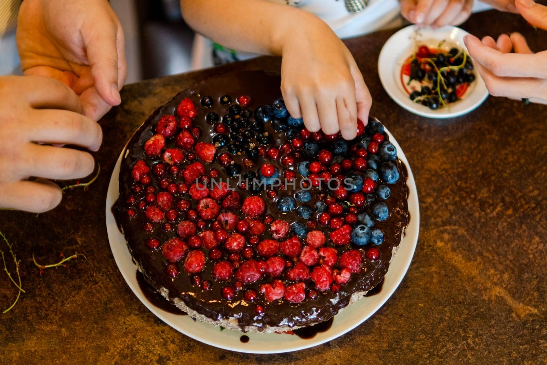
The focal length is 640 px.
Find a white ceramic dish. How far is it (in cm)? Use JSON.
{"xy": [269, 340], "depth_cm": 57.9}
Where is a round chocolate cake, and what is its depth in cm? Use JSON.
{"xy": [258, 207], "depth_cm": 56.4}
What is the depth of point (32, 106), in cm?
50.9
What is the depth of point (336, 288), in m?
0.546
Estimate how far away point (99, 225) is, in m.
0.643
